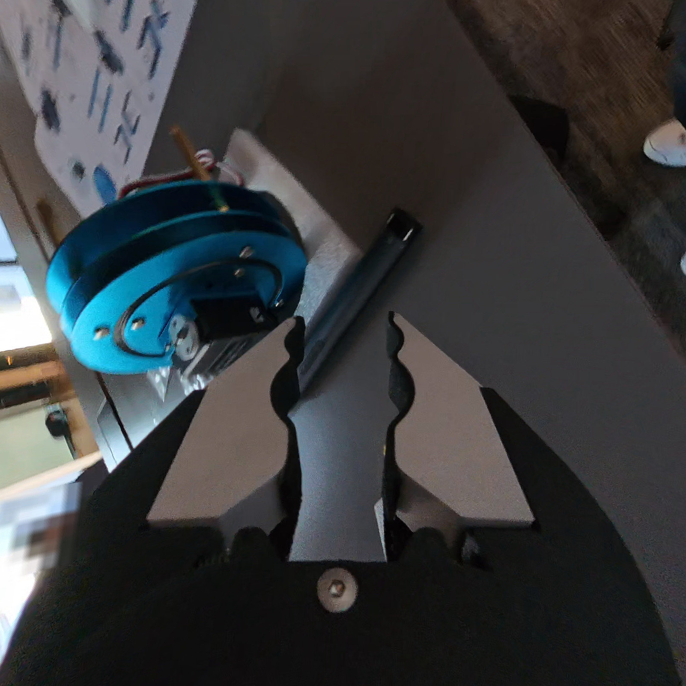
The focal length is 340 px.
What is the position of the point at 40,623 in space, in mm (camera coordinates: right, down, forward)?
(-44, 41, 50)

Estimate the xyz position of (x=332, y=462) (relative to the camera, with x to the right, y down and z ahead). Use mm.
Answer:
(-7, 85, 243)

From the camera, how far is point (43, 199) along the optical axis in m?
0.51

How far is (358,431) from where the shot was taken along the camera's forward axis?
0.22 m

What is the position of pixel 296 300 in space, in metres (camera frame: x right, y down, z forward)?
(-0.028, -0.026, 0.214)

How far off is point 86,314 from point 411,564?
146mm

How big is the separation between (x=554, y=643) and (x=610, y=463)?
125mm

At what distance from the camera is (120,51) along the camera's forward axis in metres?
0.29

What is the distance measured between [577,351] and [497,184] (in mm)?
76

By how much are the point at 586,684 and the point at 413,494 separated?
0.110ft

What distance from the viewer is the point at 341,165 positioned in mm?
187

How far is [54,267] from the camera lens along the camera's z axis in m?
0.14

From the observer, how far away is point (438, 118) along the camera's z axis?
152 millimetres

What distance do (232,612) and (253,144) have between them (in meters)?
0.23

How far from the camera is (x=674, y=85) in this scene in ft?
1.17

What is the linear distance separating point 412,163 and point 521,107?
109.8cm

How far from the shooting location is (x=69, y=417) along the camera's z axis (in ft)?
12.88

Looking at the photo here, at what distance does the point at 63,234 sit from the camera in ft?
1.59
